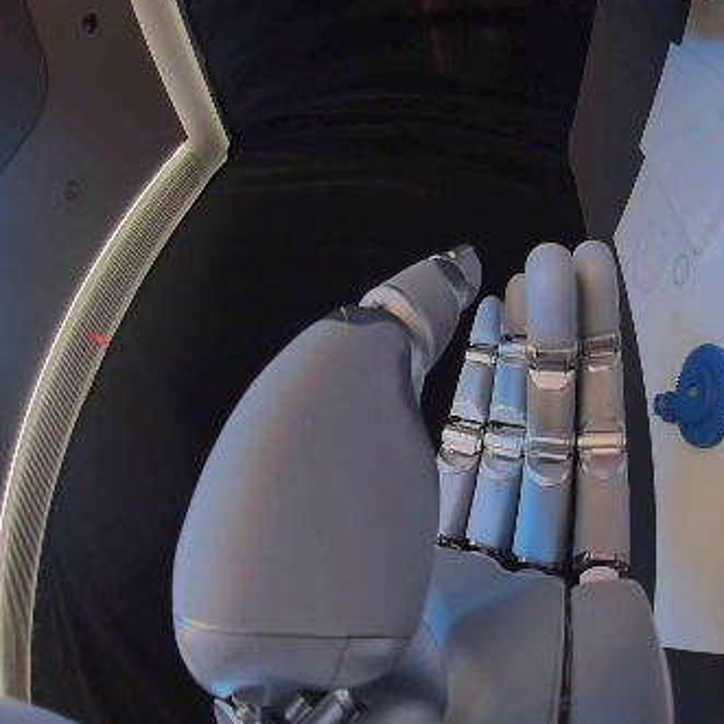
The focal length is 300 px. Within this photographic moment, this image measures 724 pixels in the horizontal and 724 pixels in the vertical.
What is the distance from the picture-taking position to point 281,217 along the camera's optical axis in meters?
1.088

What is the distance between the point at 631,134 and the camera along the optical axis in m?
0.231

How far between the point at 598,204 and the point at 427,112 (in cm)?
88.4

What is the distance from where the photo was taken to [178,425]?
902 mm

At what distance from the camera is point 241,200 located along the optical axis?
4.042 ft

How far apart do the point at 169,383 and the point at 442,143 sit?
1.233m

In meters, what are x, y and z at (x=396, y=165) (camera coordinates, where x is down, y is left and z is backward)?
(-0.586, -0.115, -1.005)

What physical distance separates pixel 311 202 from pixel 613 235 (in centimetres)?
100.0

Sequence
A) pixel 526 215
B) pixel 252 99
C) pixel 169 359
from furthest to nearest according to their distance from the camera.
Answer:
pixel 252 99 → pixel 169 359 → pixel 526 215

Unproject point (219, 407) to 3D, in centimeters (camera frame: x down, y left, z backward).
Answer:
(11.0, 44.4, -86.9)

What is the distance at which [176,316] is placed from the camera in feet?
3.598

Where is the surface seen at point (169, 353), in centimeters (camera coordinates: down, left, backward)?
(-3.1, 75.1, -103.4)

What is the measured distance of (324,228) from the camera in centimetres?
99.3

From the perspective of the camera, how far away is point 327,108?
1.166 meters

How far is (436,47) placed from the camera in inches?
33.17

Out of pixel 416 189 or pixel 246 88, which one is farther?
pixel 246 88

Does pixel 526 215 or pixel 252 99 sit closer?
pixel 526 215

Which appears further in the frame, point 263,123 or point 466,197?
point 263,123

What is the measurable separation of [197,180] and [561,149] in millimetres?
1754

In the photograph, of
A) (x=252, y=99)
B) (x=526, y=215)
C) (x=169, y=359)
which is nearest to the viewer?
(x=526, y=215)

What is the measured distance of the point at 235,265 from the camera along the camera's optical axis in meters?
1.076

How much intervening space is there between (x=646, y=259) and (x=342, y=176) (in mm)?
1058

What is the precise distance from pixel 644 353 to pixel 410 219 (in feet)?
2.591
